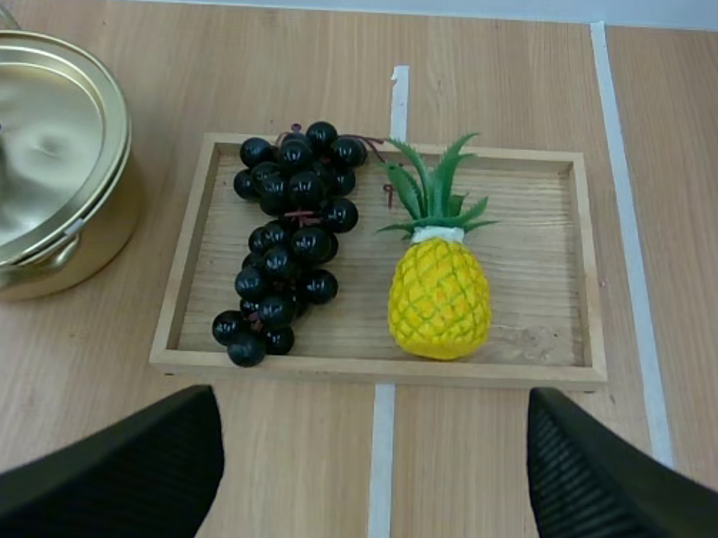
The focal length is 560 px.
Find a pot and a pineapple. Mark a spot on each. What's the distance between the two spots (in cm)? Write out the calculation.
Pot: pixel (56, 176), depth ≈ 30.2 cm
Pineapple: pixel (440, 313), depth ≈ 28.7 cm
Offset across the image ≈ 22.5 cm
Depth offset = 30.2 − 28.7 = 1.5 cm
Total distance = √(offset across the image² + depth offset²) = √(22.5² + 1.5²) = 22.5 cm
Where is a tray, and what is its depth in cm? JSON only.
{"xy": [536, 256], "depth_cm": 36.7}
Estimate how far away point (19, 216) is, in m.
0.29
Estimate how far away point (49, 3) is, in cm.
45.0
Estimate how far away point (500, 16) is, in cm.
46.7
